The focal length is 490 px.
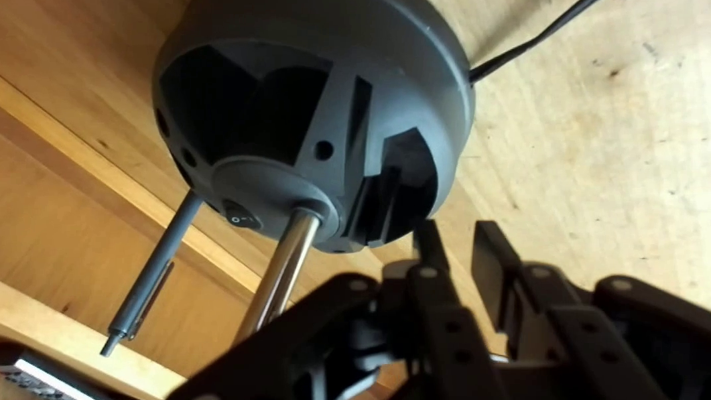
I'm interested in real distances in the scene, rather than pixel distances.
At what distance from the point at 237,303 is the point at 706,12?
481 mm

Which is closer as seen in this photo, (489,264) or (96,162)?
(489,264)

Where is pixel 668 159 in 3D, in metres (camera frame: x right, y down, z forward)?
(0.169, -0.022, 0.260)

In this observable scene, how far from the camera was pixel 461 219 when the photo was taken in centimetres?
35.1

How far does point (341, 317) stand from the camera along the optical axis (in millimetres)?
108

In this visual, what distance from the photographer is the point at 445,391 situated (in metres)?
0.08

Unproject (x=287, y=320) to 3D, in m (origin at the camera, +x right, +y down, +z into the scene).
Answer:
(-0.015, 0.026, 0.106)

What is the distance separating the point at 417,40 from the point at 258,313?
0.438 feet

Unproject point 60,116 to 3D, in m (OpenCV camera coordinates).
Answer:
(-0.229, -0.065, 0.382)

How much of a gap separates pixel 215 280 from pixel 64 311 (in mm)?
141

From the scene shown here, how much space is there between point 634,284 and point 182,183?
36.9 cm

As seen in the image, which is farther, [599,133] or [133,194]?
[133,194]

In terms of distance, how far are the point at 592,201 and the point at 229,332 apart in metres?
0.39

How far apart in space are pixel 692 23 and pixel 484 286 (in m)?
0.15

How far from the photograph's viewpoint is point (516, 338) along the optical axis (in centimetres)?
13.0

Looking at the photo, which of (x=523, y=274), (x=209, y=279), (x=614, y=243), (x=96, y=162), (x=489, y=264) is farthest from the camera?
(x=209, y=279)

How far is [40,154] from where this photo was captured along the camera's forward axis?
0.40 metres

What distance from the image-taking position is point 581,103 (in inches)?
9.74

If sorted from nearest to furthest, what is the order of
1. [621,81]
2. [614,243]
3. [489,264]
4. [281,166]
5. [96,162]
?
[489,264] → [281,166] → [621,81] → [614,243] → [96,162]

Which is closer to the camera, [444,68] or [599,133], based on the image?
[444,68]

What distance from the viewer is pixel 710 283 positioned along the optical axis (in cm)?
33.2

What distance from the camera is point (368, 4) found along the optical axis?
0.676 ft

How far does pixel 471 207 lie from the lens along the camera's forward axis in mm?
337
